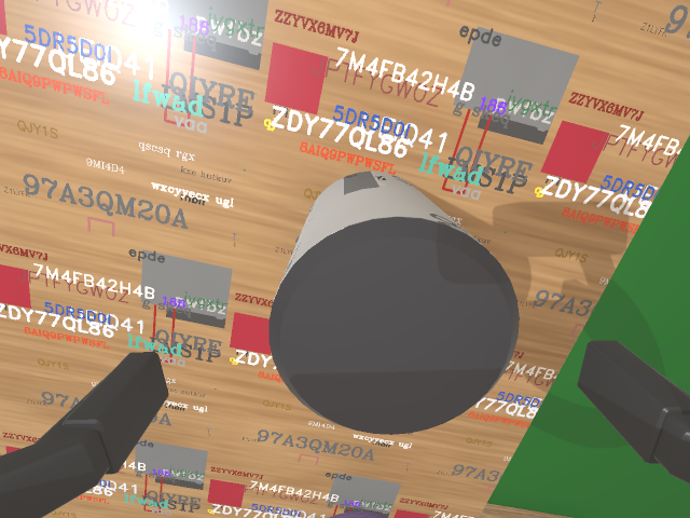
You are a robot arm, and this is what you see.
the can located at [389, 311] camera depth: 96 millimeters
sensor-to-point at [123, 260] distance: 208 millimeters
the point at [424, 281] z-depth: 93 millimeters
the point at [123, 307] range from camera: 219 millimeters
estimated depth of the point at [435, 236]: 90 millimeters
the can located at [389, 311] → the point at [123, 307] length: 196 millimeters
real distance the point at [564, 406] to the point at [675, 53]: 1167 millimeters
